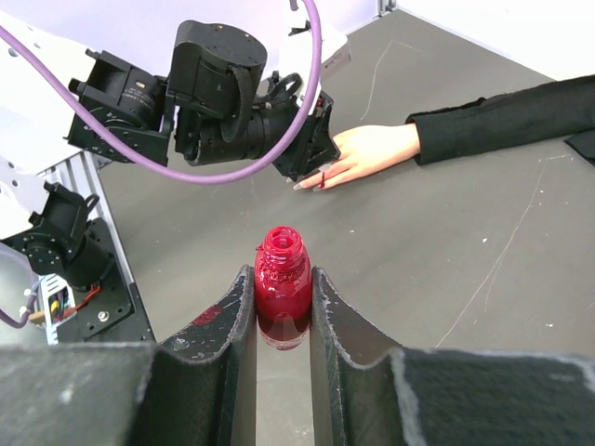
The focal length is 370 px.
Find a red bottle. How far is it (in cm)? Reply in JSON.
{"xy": [282, 268], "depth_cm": 11.7}
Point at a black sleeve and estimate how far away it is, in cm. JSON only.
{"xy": [548, 111], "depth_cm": 48.6}
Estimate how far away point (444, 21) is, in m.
0.73
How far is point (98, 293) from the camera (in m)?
0.50
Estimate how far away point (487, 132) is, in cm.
49.1
